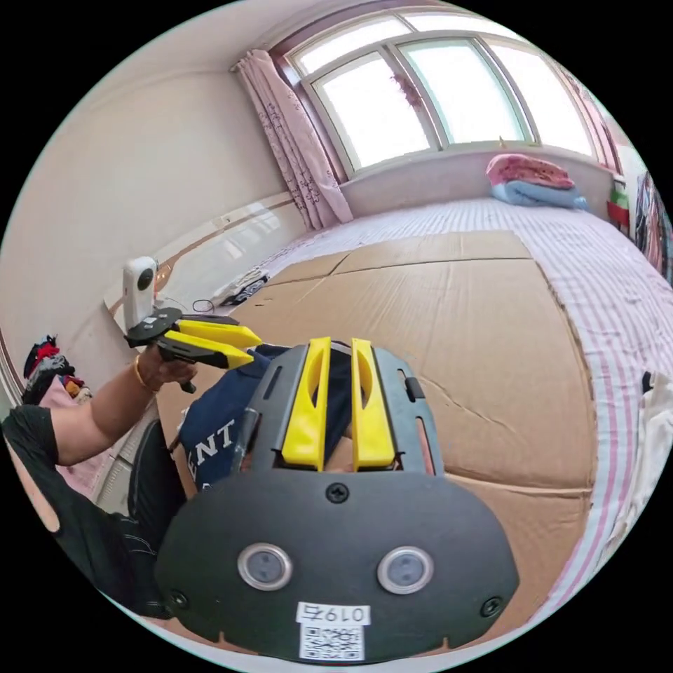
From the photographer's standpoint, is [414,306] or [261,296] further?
[261,296]

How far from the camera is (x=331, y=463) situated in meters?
0.26

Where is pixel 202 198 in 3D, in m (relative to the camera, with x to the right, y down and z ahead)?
(-1.537, -1.670, 1.564)

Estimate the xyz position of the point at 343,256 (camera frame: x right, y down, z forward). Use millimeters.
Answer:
(32, -502, 1048)

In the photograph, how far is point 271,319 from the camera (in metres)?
0.78

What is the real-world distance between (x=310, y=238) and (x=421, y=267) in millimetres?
2007

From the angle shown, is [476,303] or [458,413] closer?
[458,413]

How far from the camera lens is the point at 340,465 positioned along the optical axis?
25.0 centimetres

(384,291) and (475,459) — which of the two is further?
(384,291)

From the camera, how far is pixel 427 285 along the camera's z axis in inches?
20.18

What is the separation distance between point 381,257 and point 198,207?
2210 millimetres

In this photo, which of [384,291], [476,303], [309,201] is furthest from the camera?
[309,201]

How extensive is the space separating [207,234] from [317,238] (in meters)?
1.23

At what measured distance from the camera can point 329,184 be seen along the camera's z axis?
204.6 cm

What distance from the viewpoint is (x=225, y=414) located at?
359mm

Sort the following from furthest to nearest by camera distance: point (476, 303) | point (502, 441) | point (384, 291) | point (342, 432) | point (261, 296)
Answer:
point (261, 296)
point (384, 291)
point (476, 303)
point (342, 432)
point (502, 441)

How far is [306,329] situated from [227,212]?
7.551 feet

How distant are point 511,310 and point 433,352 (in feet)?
0.70

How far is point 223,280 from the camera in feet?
5.97

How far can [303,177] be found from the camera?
2080mm

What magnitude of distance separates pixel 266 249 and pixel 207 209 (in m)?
0.88

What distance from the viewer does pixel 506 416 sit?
20.0 centimetres

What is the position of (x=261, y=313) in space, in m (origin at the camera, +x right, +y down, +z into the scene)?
(-0.360, -0.149, 0.882)
